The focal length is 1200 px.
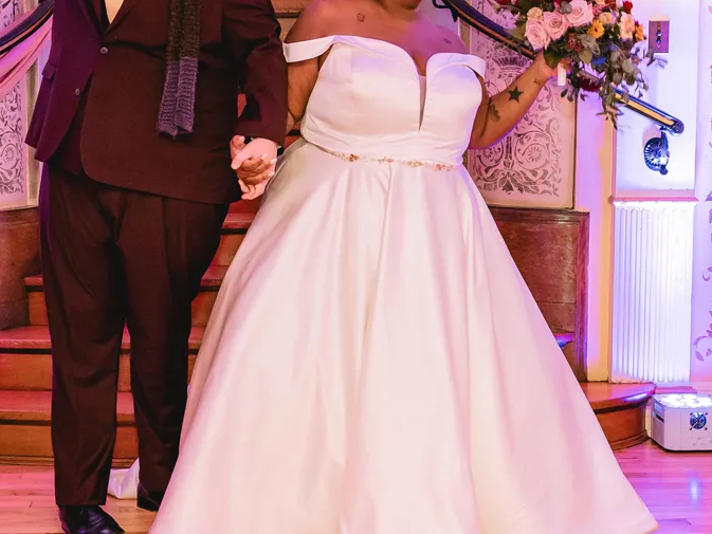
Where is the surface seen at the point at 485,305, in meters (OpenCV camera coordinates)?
(0.34, 0.10, 3.30)

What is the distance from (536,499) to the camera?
130 inches

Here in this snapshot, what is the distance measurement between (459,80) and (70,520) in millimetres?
1628

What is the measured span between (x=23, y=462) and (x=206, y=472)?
3.93 feet

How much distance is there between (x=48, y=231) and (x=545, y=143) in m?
2.19

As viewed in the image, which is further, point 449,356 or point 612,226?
point 612,226

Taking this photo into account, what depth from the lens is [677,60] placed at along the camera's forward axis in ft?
15.4

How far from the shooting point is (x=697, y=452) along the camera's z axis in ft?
14.7

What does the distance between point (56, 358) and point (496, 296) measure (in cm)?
122

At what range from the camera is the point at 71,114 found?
10.2 ft

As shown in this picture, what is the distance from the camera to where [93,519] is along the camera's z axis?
10.8 feet

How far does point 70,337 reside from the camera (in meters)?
3.23

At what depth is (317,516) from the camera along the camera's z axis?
321cm

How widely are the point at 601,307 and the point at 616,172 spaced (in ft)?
1.70

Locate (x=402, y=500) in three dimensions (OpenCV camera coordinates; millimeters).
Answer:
(111, 583, 3091)

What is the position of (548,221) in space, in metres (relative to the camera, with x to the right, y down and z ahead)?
(0.73, -0.18, 4.71)

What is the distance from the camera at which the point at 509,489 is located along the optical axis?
3274mm

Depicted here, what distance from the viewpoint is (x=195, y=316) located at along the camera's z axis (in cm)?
467

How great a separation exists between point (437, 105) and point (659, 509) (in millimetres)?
1449
